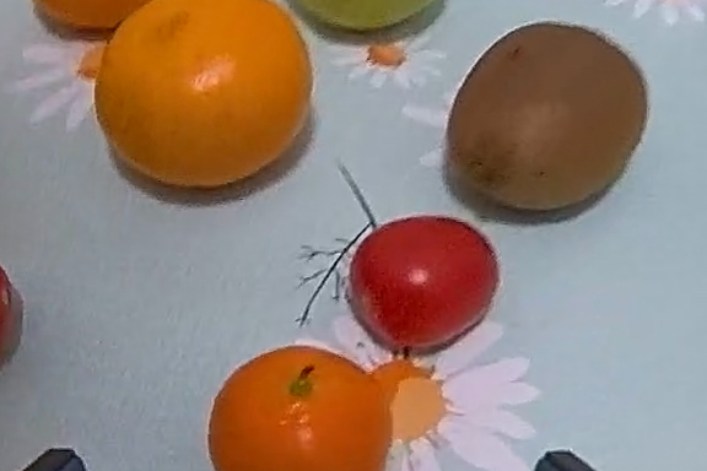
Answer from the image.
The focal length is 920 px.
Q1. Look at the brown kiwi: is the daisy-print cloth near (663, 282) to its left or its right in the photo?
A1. right

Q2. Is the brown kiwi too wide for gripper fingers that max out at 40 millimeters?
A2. Yes

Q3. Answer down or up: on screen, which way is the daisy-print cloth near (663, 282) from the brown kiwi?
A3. down

